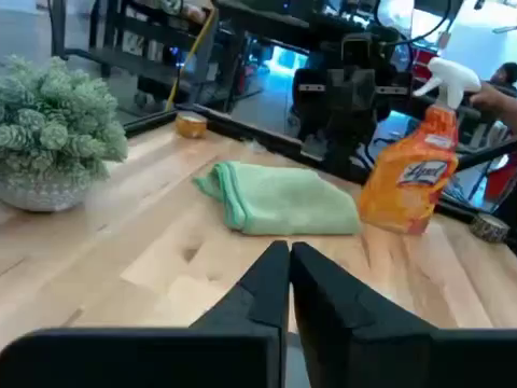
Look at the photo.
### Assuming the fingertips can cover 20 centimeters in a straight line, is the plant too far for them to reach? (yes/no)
Yes.

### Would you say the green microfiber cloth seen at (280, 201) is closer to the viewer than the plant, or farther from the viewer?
farther

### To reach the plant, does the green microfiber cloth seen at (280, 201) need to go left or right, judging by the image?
left

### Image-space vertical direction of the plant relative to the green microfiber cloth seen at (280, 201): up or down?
up

